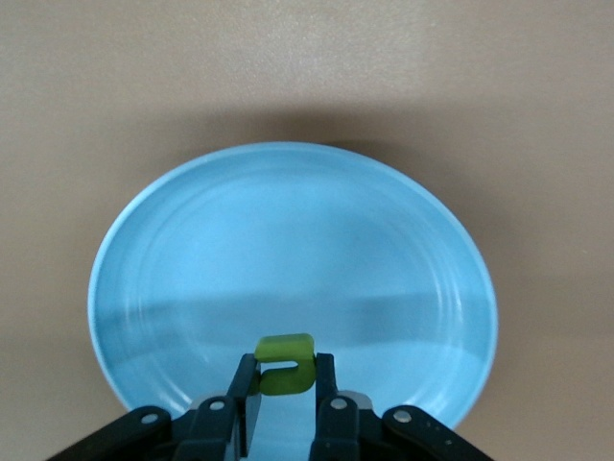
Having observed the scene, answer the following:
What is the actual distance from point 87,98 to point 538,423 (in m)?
0.305

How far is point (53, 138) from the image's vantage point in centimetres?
17.3

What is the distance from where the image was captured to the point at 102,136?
0.172m

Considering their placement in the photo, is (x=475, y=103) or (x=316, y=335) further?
(x=316, y=335)

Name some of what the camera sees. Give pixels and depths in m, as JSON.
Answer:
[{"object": "blue plate", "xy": [289, 250], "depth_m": 0.185}, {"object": "olive-green arch-shaped letter", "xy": [304, 367], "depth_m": 0.148}, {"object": "plain brown desk", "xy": [307, 67], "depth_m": 0.159}]

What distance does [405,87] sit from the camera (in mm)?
161

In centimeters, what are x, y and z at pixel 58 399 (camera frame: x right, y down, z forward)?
(-15.7, 10.2, 23.0)

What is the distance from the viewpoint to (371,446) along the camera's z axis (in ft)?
0.347

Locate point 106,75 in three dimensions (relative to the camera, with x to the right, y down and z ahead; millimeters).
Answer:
(-90, -70, 163)

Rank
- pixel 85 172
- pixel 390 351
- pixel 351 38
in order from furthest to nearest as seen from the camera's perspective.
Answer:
pixel 390 351 > pixel 85 172 > pixel 351 38

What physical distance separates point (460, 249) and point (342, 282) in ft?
0.194

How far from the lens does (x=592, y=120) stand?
6.45 inches

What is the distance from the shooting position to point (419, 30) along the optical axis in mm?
153

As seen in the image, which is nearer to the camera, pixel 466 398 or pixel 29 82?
pixel 29 82

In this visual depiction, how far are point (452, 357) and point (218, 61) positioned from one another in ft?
0.593

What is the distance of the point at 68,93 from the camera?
16.6 centimetres

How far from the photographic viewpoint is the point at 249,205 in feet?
0.576

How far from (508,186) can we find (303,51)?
0.371ft
